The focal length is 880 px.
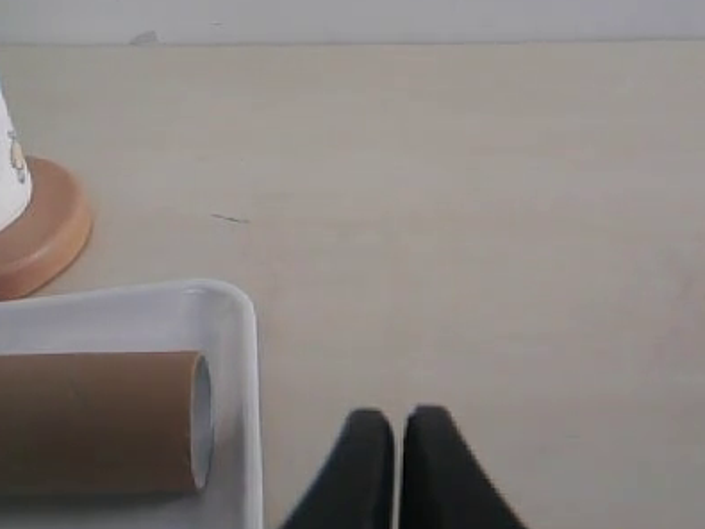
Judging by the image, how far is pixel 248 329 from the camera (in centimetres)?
38.6

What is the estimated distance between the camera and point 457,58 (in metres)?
0.629

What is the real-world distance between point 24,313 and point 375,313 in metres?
0.154

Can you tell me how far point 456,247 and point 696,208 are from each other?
0.434 feet

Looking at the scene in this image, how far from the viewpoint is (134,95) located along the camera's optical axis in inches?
23.57

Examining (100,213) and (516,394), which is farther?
(100,213)

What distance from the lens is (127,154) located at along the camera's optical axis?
53.2 centimetres

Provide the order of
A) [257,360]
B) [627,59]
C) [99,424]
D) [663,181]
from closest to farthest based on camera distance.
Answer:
[99,424] < [257,360] < [663,181] < [627,59]

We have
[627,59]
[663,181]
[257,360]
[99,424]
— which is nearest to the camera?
[99,424]

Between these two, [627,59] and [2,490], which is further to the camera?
[627,59]

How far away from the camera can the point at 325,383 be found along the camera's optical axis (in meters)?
0.364

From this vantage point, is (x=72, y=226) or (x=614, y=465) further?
(x=72, y=226)

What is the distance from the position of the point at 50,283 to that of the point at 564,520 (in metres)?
0.262

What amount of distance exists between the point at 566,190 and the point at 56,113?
1.084ft

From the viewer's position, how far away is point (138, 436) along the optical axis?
30.7 centimetres

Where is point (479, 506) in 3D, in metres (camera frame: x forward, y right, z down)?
(0.090, 0.013, 0.025)

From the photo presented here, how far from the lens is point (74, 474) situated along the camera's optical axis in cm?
30.9

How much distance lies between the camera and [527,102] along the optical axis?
22.29 inches

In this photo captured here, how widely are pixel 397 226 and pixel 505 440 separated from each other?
154mm

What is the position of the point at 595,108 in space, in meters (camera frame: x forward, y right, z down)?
(0.555, 0.156, -0.100)

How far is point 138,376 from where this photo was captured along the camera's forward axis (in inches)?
12.14

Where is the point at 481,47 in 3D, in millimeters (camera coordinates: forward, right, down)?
(643, 95, -161)

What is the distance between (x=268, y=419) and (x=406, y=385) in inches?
2.23
